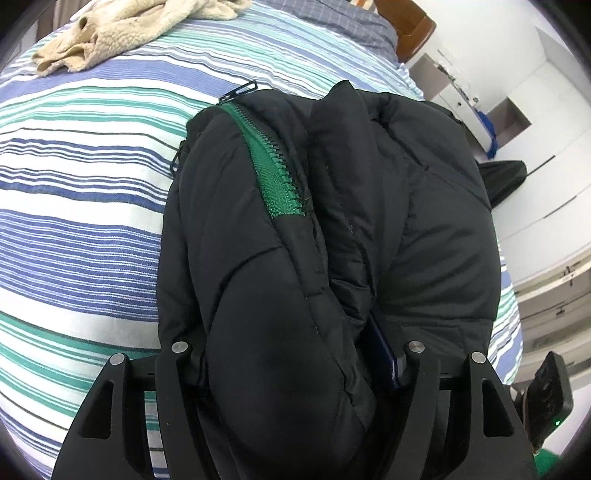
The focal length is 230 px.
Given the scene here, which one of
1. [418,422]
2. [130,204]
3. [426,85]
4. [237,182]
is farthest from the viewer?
[426,85]

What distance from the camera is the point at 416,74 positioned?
3.991 ft

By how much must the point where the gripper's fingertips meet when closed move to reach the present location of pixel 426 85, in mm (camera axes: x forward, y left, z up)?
(1029, -976, 1225)

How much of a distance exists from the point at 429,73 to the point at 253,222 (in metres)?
1.95

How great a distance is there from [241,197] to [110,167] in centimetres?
11.8

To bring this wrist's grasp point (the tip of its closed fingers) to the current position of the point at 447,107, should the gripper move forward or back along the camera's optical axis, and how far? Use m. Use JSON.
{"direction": "forward", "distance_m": 1.032}

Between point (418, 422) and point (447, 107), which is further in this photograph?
point (447, 107)

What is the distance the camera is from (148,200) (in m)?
0.12

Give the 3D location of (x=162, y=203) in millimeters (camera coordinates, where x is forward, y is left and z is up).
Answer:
(128, 84, 28)

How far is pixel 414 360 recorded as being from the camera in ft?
0.20

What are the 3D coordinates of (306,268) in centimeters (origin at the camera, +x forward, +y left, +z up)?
(7.2, -0.4, -0.7)

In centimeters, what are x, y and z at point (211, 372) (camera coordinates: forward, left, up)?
(6.3, 2.7, -4.1)

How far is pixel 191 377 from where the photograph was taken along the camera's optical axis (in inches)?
2.40

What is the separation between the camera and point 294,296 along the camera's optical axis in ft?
0.22

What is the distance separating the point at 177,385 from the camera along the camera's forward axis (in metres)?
0.05

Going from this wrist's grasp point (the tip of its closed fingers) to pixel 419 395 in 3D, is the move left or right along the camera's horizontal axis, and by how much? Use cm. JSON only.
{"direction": "right", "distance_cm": 3.5}

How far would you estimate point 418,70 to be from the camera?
119.7cm

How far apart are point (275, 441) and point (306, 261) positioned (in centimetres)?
5.6

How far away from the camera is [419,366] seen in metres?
0.06

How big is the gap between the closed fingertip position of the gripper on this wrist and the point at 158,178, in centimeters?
12.3

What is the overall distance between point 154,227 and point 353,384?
0.432ft

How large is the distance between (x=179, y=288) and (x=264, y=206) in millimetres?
55

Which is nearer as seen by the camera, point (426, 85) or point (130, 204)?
point (130, 204)

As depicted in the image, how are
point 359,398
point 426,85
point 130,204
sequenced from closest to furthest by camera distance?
point 359,398
point 130,204
point 426,85

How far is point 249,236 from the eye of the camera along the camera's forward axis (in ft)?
0.24

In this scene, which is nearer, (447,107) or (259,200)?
(259,200)

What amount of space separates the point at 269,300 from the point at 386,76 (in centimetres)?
107.1
